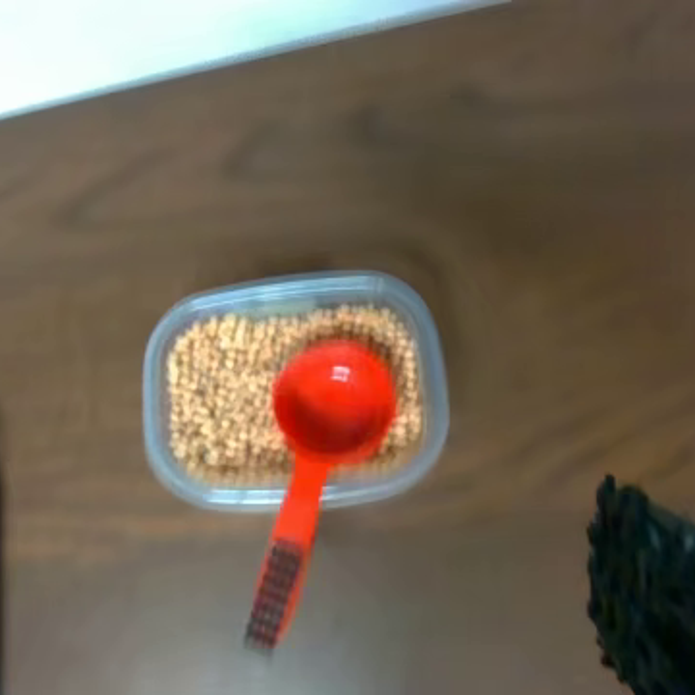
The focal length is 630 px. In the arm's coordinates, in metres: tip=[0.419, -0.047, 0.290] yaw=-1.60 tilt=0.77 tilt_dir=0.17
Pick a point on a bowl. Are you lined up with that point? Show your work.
Bowl: at (296, 292)
Going straight down, the gripper lands at: (350, 560)
Gap right in the image ≈ -0.022 m
Gap up in the image ≈ 0.141 m
Image right, in the arm's axes = (cos(yaw), sin(yaw)) = (cos(-1.60), sin(-1.60)) = (-0.029, -1.000)
Image up, in the arm's axes = (-sin(yaw), cos(yaw)) = (1.000, -0.029)
Move = gap right * image right + gap up * image up = -0.022 * (-0.029, -1.000) + 0.141 * (1.000, -0.029) = (0.142, 0.018) m
New position = tip + move = (0.419, -0.047) + (0.142, 0.018) = (0.561, -0.029) m
Distance to move = sqrt(0.142^2 + 0.018^2) = 0.143 m
Lined up (within 0.02 m)? 0.143 >= 0.02, so no
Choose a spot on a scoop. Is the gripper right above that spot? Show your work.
Scoop: at (334, 398)
Going straight down, the gripper lands at: (350, 560)
Gap right in the image ≈ -0.003 m
Gap up in the image ≈ 0.085 m
Image right, in the arm's axes = (cos(yaw), sin(yaw)) = (cos(-1.60), sin(-1.60)) = (-0.029, -1.000)
Image up, in the arm's axes = (-sin(yaw), cos(yaw)) = (1.000, -0.029)
Move = gap right * image right + gap up * image up = -0.003 * (-0.029, -1.000) + 0.085 * (1.000, -0.029) = (0.085, 0.001) m
New position = tip + move = (0.419, -0.047) + (0.085, 0.001) = (0.504, -0.046) m
Distance to move = sqrt(0.085^2 + 0.001^2) = 0.085 m
Lined up (within 0.02 m)? 0.085 >= 0.02, so no
